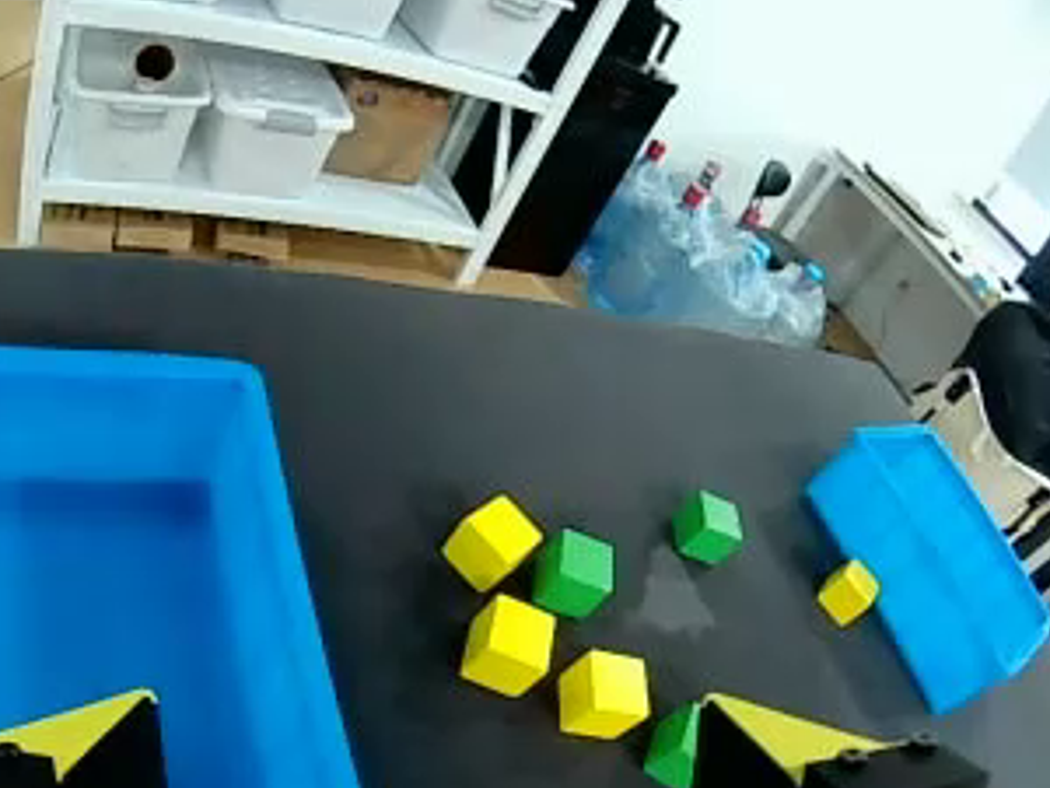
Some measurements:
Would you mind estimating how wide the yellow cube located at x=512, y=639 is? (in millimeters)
37 millimeters.
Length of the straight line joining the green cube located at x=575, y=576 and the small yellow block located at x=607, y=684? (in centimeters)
5.8 centimeters.
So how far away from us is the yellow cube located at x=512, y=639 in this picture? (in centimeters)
30.7 centimeters.
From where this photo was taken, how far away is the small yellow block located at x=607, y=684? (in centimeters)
30.9 centimeters.
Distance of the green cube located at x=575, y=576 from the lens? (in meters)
0.346 meters.
